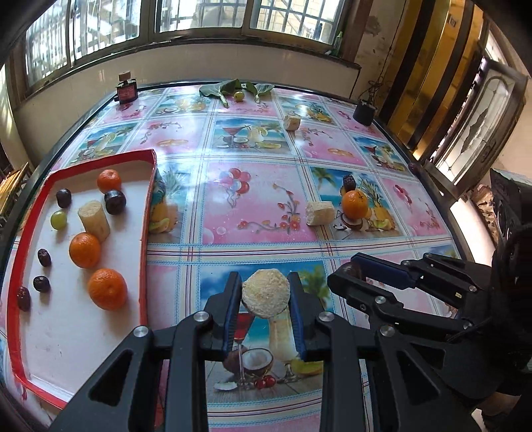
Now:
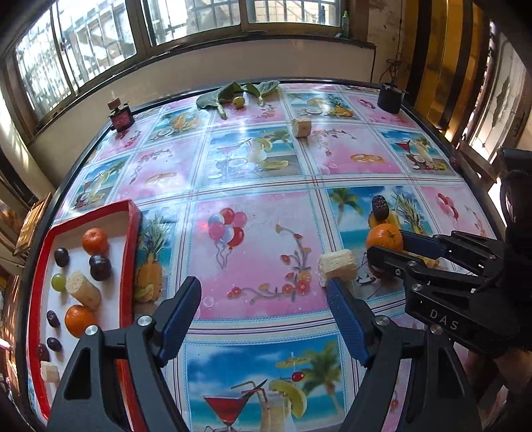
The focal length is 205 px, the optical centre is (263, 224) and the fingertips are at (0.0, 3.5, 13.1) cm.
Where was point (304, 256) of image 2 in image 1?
[294, 206]
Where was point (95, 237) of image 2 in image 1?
[113, 176]
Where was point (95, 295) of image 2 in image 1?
[106, 227]
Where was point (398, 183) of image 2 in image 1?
[363, 172]
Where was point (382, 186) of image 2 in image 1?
[351, 171]
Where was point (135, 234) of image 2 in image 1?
[153, 179]
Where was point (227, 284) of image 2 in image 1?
[237, 219]
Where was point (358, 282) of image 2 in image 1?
[334, 228]
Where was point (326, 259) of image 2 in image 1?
[313, 203]
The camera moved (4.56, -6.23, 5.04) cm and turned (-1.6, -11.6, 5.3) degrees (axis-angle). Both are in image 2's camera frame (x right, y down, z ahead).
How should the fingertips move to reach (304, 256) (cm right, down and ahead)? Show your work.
In image 1: (294, 206)
Lens distortion: small
Corrected for the turn = (294, 206) rotated by (1.6, 11.6, -5.3) degrees = (336, 194)
Disparity in y = 194 − 256 = -62 px
Pixels from centre = 194 − 224 = -30 px
Depth = (focal length × move down − pixels from centre × move ahead) ÷ disparity = (205 × (-6.23) − (-30) × 5.04) ÷ (-62) = (-1277.15 − (-151.2)) ÷ (-62) = -1125.95 ÷ (-62) = 18.2 cm
Right of the camera = (x − centre x) × depth ÷ focal length = (304 − 263) × 18.2 ÷ 205 = 3.6 cm
Down from the camera = (y − centre y) × depth ÷ focal length = (256 − 224) × 18.2 ÷ 205 = 2.8 cm
Offset = (right, down, depth) − fingertips = (3.6, 2.8, 18.2) − (0.0, 3.5, 13.1) = (3.6, -0.7, 5.1) cm
Between the fingers? no
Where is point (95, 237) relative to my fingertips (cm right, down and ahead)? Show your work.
In image 1: (113, 176)
Lens distortion: too large to triangulate
Depth ≈ 17.1 cm
Right of the camera ≈ -18.7 cm
Down from the camera ≈ 1.4 cm
Offset = (right, down, depth) − fingertips = (-18.7, 1.4, 17.1) − (0.0, 3.5, 13.1) = (-18.7, -2.1, 4.0) cm
Between the fingers? no
